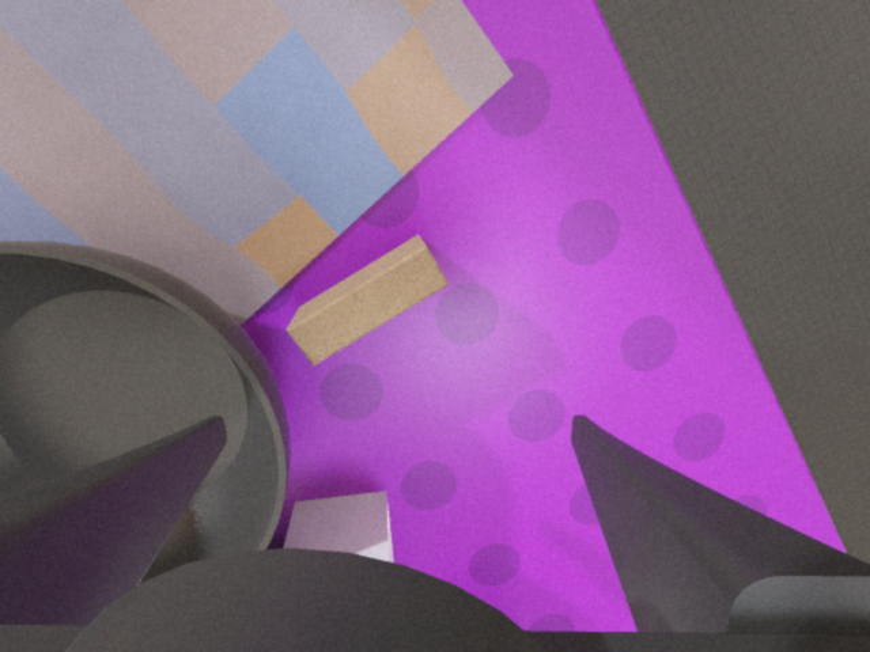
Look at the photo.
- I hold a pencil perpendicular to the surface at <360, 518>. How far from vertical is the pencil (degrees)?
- 90 degrees
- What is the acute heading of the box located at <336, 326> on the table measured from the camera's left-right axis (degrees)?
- 30 degrees
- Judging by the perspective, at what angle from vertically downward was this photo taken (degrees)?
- 19 degrees
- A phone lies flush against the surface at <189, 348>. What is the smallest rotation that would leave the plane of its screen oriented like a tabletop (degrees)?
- 0 degrees
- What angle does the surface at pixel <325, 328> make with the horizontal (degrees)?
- 0 degrees
